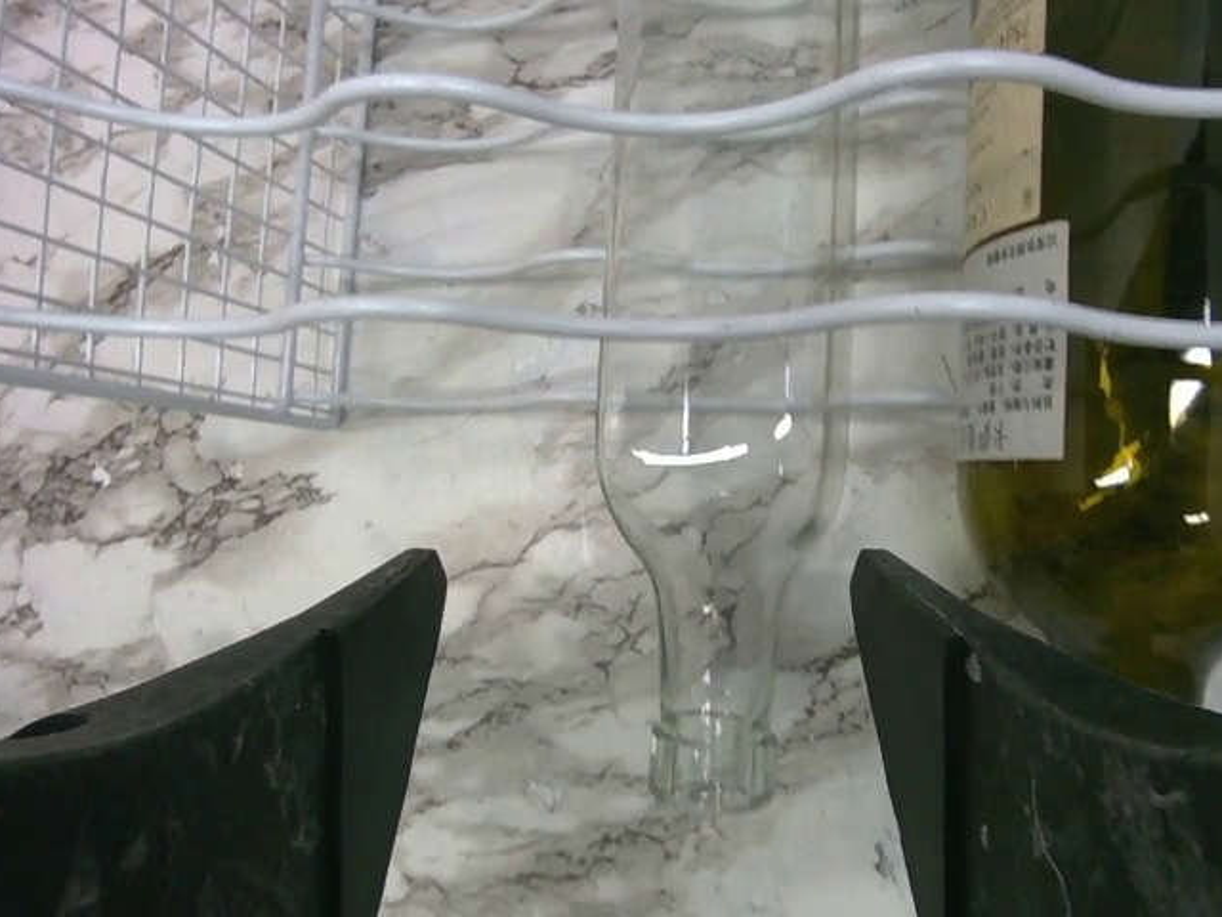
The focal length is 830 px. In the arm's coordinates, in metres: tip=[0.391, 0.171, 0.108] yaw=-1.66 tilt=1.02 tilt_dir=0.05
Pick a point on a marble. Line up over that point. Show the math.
Marble: pixel (100, 533)
Spot straight below the gripper: (738, 569)
Error right in the image ≈ -0.224 m
Error up in the image ≈ 0.014 m
Image right, in the arm's axes = (cos(yaw), sin(yaw)) = (cos(-1.66), sin(-1.66)) = (-0.089, -0.996)
Image up, in the arm's axes = (-sin(yaw), cos(yaw)) = (0.996, -0.089)
Move = error right · image right + error up · image up = -0.224 · (-0.089, -0.996) + 0.014 · (0.996, -0.089) = (0.034, 0.222) m
Target = tip + move = (0.391, 0.171) + (0.034, 0.222) = (0.425, 0.393) m
Distance to move = √(0.034² + 0.222²) = 0.225 m
Lined up to begin with (within 0.02 m)? 0.225 ≥ 0.02, so no
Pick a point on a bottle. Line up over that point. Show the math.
Bottle: pixel (1156, 463)
Spot straight below the gripper: (738, 569)
Error right in the image ≈ 0.090 m
Error up in the image ≈ 0.017 m
Image right, in the arm's axes = (cos(yaw), sin(yaw)) = (cos(-1.66), sin(-1.66)) = (-0.089, -0.996)
Image up, in the arm's axes = (-sin(yaw), cos(yaw)) = (0.996, -0.089)
Move = error right · image right + error up · image up = 0.090 · (-0.089, -0.996) + 0.017 · (0.996, -0.089) = (0.009, -0.091) m
Target = tip + move = (0.391, 0.171) + (0.009, -0.091) = (0.400, 0.080) m
Distance to move = √(0.009² + (-0.091)²) = 0.091 m
Lined up to begin with (within 0.02 m)? 0.091 ≥ 0.02, so no
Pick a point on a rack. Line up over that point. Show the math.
Rack: pixel (155, 180)
Spot straight below the gripper: (738, 569)
Error right in the image ≈ -0.202 m
Error up in the image ≈ 0.138 m
Image right, in the arm's axes = (cos(yaw), sin(yaw)) = (cos(-1.66), sin(-1.66)) = (-0.089, -0.996)
Image up, in the arm's axes = (-sin(yaw), cos(yaw)) = (0.996, -0.089)
Move = error right · image right + error up · image up = -0.202 · (-0.089, -0.996) + 0.138 · (0.996, -0.089) = (0.155, 0.189) m
Target = tip + move = (0.391, 0.171) + (0.155, 0.189) = (0.546, 0.360) m
Distance to move = √(0.155² + 0.189²) = 0.244 m
Lined up to begin with (within 0.02 m)? 0.244 ≥ 0.02, so no
